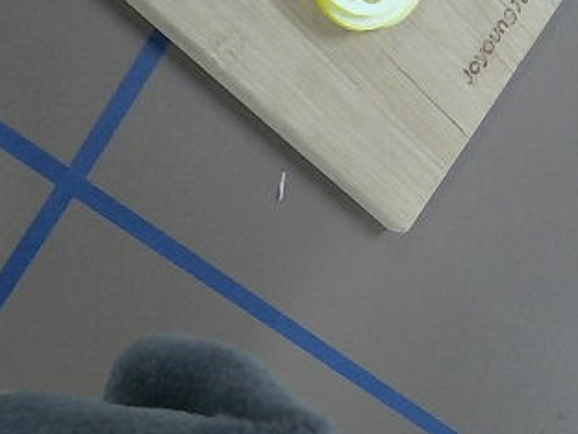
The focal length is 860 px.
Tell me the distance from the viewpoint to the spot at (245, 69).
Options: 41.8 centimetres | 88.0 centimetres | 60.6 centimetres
41.8 centimetres
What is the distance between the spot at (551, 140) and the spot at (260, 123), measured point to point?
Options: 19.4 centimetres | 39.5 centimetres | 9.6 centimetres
19.4 centimetres
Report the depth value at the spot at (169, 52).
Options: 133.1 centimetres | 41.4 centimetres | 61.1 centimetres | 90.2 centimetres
41.4 centimetres
